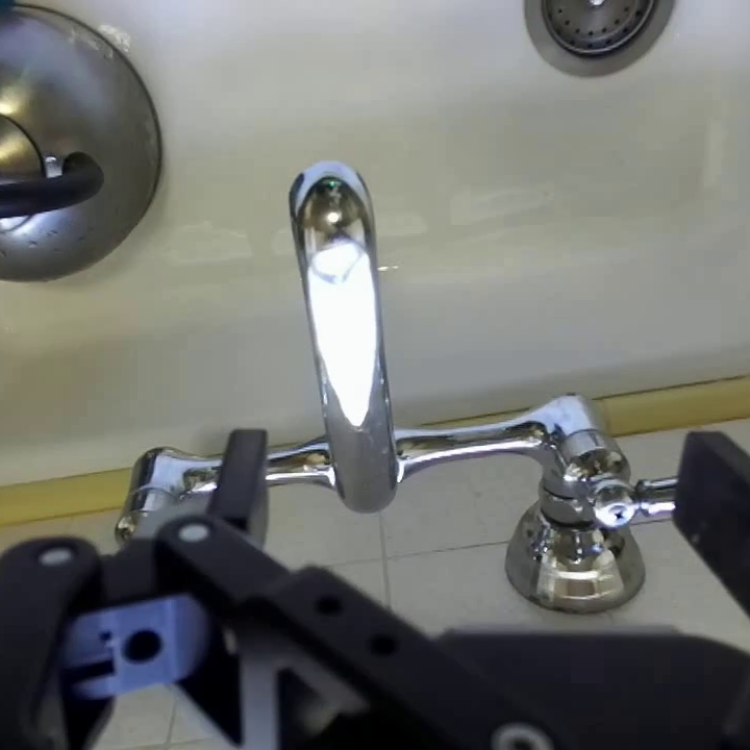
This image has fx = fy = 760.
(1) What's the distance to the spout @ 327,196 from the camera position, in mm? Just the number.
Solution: 253
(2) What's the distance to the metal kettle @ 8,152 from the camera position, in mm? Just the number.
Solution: 472
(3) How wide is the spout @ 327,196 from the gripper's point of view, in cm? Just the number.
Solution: 2.6
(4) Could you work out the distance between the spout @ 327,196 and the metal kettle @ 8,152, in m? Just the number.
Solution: 0.304
